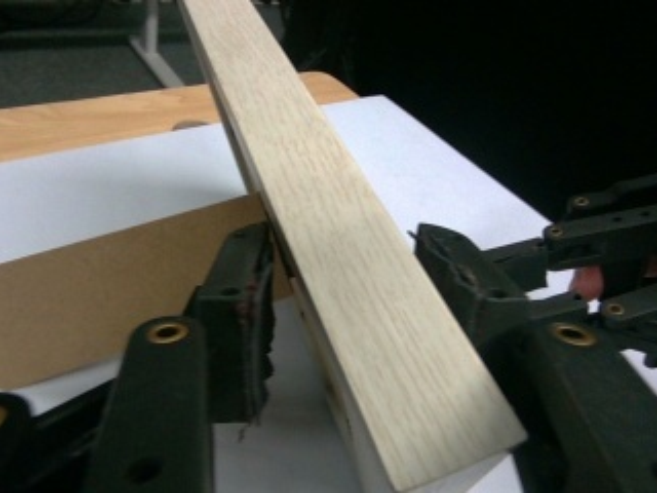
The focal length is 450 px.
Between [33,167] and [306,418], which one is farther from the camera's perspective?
[33,167]

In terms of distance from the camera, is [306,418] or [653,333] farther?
[306,418]

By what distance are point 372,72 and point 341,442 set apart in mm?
1403

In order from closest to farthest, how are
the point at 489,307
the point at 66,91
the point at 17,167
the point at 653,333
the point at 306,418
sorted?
the point at 489,307, the point at 653,333, the point at 306,418, the point at 17,167, the point at 66,91

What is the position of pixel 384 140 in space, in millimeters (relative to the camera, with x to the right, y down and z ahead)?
(61, -116, 496)

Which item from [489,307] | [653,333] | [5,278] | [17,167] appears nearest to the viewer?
[489,307]

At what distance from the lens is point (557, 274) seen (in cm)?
41.1

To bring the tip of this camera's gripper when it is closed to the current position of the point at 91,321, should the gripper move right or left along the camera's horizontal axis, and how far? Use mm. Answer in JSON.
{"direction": "left", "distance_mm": 117}

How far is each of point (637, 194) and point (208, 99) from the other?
417mm

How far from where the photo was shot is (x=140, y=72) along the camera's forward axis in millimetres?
1614

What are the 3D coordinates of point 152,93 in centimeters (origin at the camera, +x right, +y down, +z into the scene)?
(-18.7, -16.2, 46.1)

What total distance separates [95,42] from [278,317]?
1845 millimetres

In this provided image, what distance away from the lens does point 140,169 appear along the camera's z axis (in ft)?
1.142

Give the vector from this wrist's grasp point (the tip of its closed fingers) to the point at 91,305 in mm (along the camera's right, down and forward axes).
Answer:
(-116, 20, 91)

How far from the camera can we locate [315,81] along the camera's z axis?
23.37 inches

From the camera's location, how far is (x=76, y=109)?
1.333ft

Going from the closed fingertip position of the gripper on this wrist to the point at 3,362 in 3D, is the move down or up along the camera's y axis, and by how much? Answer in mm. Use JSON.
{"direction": "down", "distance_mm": 50}

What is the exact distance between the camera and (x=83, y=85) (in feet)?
4.810

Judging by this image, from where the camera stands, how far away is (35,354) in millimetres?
209

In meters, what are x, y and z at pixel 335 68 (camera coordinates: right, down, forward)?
(0.022, -0.614, 1.544)

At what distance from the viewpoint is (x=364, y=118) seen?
51.8 cm

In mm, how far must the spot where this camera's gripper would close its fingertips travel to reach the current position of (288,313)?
186

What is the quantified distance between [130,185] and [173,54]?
1670mm

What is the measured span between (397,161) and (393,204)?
7.5 cm

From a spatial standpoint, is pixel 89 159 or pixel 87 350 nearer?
pixel 87 350

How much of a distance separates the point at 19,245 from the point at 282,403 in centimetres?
19.1

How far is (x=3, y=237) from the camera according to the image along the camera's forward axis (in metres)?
0.268
